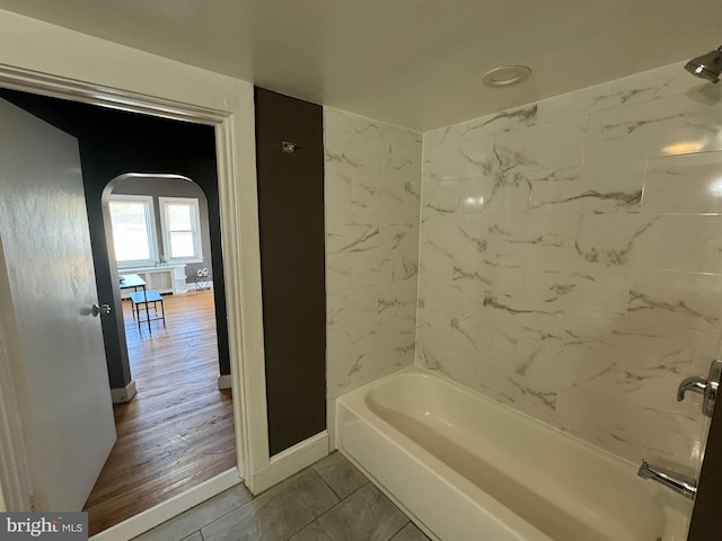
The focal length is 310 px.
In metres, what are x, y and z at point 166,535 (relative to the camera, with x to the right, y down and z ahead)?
(-0.95, 1.29, 1.50)

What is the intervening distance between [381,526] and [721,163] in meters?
2.16

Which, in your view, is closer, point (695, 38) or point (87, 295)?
point (695, 38)

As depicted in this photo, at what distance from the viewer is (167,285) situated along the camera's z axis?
674 centimetres

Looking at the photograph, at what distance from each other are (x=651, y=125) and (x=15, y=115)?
8.94 feet

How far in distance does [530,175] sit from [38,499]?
2.76 metres

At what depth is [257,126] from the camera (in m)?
1.52

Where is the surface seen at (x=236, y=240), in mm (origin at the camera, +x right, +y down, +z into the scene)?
(-611, -147, 1509)

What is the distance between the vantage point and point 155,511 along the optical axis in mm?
1591

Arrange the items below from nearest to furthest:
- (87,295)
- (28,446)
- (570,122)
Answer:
(28,446) < (570,122) < (87,295)

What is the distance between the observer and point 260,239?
5.19 feet

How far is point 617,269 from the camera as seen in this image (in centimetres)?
146

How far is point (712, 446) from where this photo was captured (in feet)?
1.63

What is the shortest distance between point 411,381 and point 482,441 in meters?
0.60

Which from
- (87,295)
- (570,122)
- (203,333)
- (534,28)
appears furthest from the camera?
(203,333)

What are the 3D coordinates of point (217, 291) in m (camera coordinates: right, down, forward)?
(-1.38, 0.20, 2.95)

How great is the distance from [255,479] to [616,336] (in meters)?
2.02

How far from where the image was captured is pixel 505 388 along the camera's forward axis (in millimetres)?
1942

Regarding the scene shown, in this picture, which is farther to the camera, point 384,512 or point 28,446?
point 384,512

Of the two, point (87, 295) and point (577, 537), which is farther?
point (87, 295)

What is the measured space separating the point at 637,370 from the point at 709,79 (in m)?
1.20

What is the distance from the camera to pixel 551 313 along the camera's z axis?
1.70m

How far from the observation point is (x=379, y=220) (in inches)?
81.7
